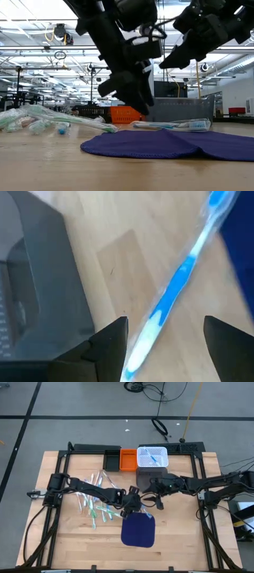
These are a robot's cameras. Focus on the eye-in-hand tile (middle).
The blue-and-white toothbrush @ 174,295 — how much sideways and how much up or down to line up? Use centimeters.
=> 1.1 cm right; 0.2 cm up
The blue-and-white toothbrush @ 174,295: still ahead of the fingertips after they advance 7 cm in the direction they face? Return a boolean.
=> false
